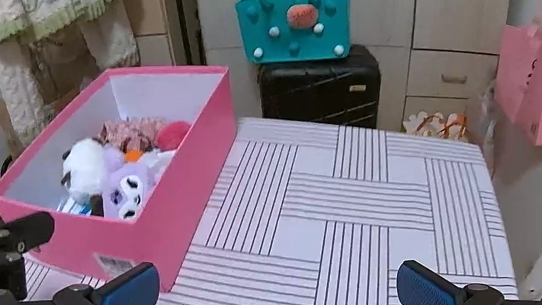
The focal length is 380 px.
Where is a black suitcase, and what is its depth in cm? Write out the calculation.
Pixel: (311, 91)
Edge pixels: (258, 75), (379, 87)
Span in pixels = sqrt((379 - 258)^2 + (87 - 75)^2) = 122 px
True span ≈ 35.9 cm
Distance from the camera = focal length * true span / span in pixels = 380 * 35.9 / 122 = 111.8 cm
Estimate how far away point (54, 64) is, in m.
1.346
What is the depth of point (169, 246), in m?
0.356
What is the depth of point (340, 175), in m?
0.487
